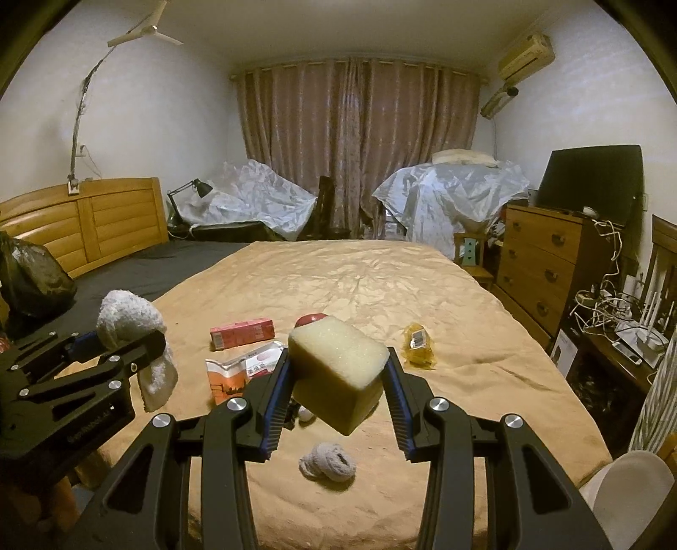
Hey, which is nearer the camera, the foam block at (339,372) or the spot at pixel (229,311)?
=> The foam block at (339,372).
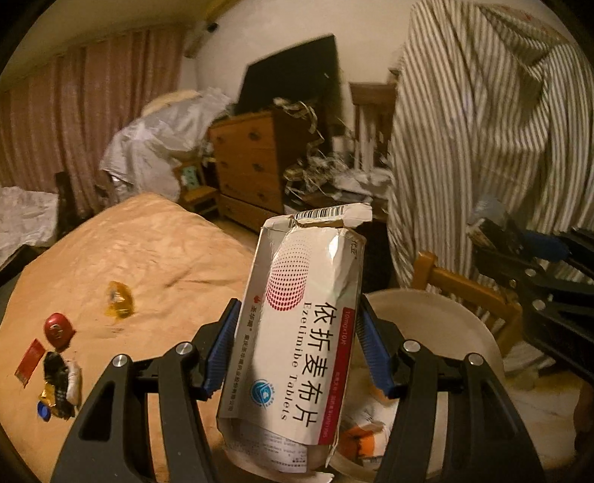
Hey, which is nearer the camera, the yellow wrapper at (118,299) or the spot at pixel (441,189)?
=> The yellow wrapper at (118,299).
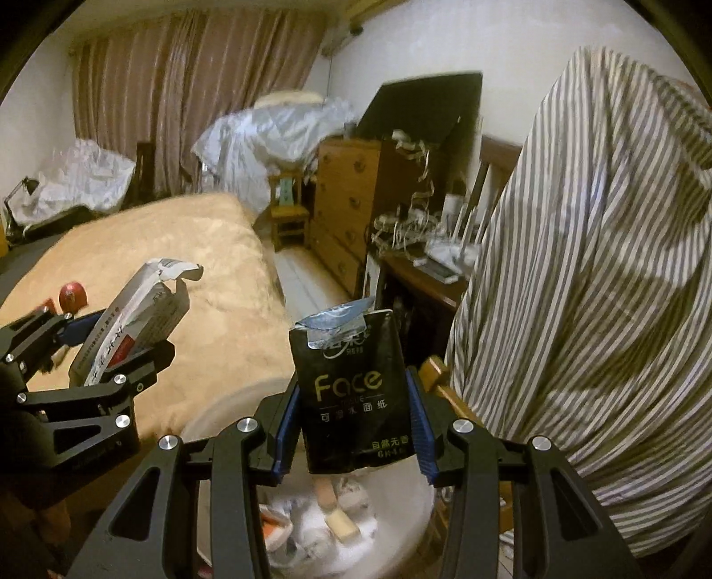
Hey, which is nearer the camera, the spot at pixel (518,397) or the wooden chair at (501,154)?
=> The spot at pixel (518,397).
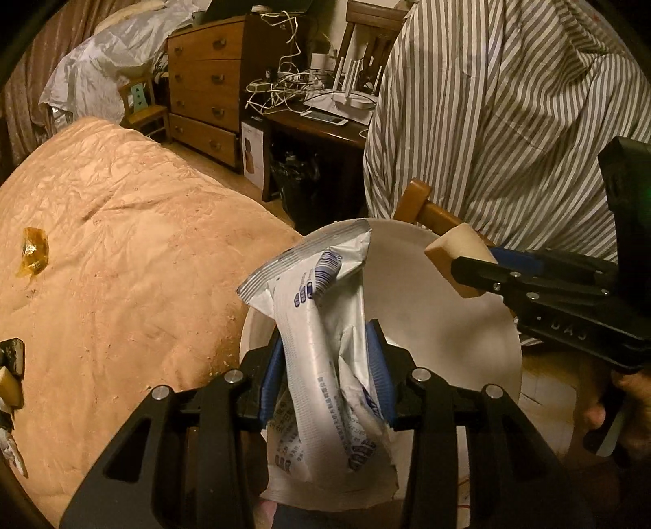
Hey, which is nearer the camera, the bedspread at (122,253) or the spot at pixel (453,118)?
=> The bedspread at (122,253).
